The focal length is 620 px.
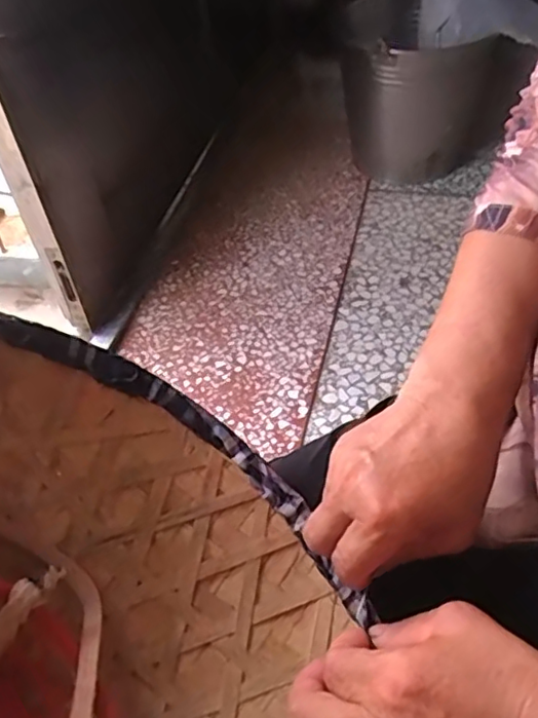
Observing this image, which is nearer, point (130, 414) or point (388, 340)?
point (130, 414)

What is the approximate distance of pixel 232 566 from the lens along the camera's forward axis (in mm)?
364

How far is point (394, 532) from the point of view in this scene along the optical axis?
0.975ft

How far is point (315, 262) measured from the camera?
117.3 cm

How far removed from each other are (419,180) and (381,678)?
3.984 feet

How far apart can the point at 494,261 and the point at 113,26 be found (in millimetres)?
1438

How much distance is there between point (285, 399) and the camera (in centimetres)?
95.2

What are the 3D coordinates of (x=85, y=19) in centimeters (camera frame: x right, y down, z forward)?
(-40.9, -75.9, 141.6)

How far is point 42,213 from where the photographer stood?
0.924m

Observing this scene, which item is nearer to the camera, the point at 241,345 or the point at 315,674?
the point at 315,674

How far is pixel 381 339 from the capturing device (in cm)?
102.2

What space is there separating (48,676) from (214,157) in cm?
129.5

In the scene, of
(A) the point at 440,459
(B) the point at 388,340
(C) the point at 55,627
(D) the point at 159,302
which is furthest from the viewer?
(D) the point at 159,302

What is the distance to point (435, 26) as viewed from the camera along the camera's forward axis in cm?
123.7

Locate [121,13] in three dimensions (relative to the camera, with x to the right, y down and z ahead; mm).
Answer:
(-350, -820, 1505)

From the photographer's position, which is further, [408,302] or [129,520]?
[408,302]

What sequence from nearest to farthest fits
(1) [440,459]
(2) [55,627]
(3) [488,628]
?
(3) [488,628]
(1) [440,459]
(2) [55,627]

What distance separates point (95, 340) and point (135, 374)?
2.285ft

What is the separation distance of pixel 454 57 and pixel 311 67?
0.520 meters

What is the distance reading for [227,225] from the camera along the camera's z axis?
1289 mm

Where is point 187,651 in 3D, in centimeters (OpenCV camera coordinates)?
(-4.5, 16.2, 34.3)

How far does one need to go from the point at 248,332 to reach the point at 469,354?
0.745 m

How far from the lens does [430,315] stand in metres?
1.037
